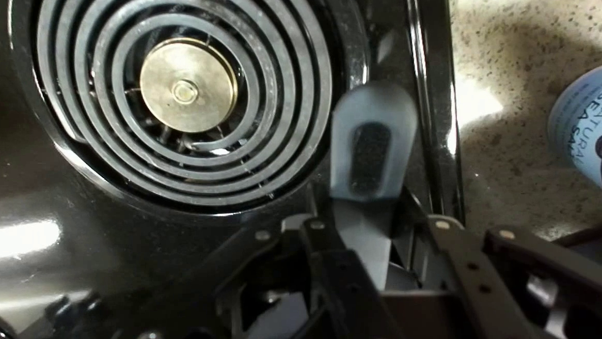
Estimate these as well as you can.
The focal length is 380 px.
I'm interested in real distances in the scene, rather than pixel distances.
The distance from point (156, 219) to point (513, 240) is 27.6 cm.
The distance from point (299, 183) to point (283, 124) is 5.3 cm.
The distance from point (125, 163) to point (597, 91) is 35.2 cm.
